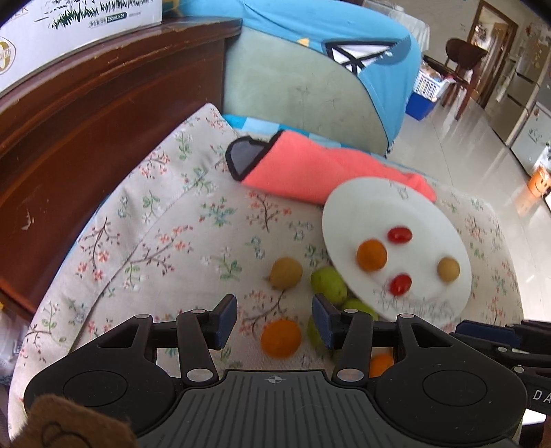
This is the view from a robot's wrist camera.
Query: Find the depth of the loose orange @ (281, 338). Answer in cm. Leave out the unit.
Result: 18
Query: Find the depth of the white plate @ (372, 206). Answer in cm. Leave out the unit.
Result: 30
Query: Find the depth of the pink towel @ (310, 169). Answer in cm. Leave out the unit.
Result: 30
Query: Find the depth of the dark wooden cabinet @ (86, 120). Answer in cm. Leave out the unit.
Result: 16
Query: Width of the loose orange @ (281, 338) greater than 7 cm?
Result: no
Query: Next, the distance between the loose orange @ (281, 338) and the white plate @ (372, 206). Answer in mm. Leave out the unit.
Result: 202
